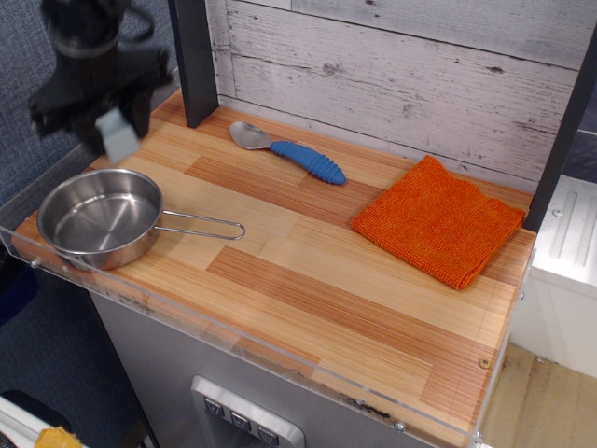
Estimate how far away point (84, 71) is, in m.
0.35
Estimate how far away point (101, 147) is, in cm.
41.1
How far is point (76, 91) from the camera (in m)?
0.37
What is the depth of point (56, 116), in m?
0.38
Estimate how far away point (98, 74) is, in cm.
35.4
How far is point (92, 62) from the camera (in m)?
0.34
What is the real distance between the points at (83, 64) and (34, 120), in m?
0.06
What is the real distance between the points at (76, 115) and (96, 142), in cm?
2.9
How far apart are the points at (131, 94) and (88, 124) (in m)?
0.04
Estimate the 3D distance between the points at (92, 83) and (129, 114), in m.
0.06
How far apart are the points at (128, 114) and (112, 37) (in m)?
0.10
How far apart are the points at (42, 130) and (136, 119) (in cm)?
6.4
